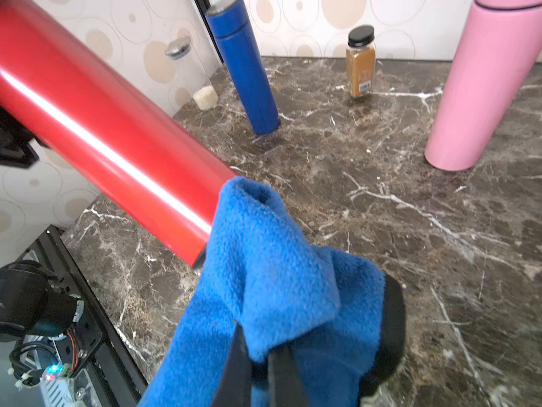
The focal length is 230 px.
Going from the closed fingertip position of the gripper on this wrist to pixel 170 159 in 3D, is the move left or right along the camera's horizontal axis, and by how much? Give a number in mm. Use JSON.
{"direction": "left", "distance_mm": 59}

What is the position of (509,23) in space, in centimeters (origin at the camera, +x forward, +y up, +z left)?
(20.1, 14.2, -20.1)

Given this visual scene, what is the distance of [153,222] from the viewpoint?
0.148 m

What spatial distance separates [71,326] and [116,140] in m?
0.419

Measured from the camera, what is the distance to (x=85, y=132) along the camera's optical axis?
132mm

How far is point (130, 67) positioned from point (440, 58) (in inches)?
29.82

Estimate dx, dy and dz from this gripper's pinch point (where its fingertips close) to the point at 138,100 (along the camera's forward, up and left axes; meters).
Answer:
(0.050, 0.114, 0.084)

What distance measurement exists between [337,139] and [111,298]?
501 mm

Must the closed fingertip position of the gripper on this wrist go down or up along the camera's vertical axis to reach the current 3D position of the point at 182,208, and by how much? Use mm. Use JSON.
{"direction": "up", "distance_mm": 47}

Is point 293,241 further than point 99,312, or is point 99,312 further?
point 99,312

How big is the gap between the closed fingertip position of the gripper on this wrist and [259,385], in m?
0.023

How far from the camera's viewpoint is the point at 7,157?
0.567 ft

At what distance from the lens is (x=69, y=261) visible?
1.584ft

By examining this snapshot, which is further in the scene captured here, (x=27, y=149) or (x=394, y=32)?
(x=394, y=32)

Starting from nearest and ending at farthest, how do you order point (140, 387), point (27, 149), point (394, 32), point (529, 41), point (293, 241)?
point (293, 241)
point (27, 149)
point (529, 41)
point (140, 387)
point (394, 32)

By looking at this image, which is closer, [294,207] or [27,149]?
[27,149]

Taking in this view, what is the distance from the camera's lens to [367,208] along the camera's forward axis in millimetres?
352

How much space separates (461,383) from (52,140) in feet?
1.288

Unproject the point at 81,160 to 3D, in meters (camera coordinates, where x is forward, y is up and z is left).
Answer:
(0.139, 0.025, 0.120)

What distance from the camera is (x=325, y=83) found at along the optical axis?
534 mm

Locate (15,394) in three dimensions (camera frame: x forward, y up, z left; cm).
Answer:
(35.8, -29.4, 42.3)

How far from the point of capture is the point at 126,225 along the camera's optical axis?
49.0cm

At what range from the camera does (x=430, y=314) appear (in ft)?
0.871

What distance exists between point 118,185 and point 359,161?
1.185 ft

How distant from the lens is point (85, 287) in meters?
0.431

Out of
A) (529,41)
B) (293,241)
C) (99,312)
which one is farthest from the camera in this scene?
(99,312)

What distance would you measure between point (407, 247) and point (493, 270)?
0.274 feet
